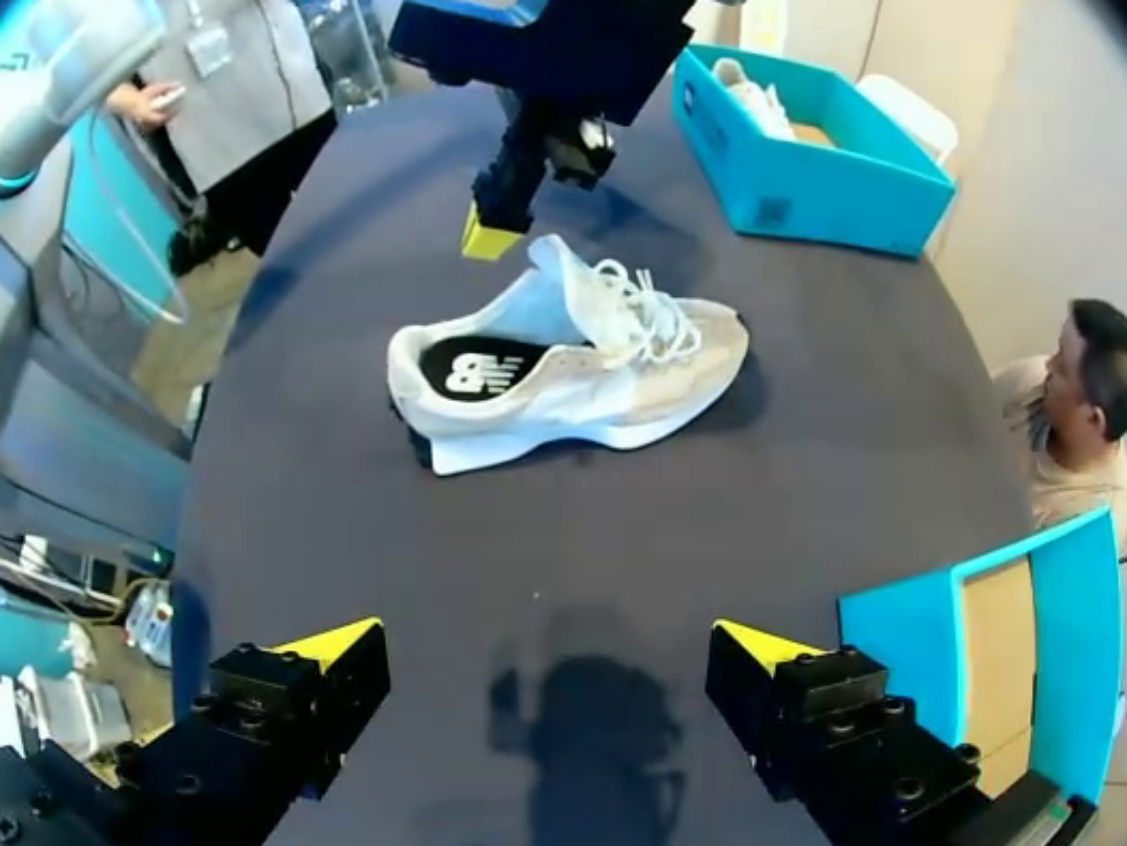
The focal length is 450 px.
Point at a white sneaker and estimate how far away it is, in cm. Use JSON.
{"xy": [583, 354], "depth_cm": 27.5}
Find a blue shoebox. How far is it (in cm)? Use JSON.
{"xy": [864, 189], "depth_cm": 34.8}
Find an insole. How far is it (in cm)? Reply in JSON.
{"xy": [472, 367], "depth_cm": 32.5}
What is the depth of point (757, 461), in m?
0.35
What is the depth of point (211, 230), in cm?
166.1
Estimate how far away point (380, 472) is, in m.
0.38
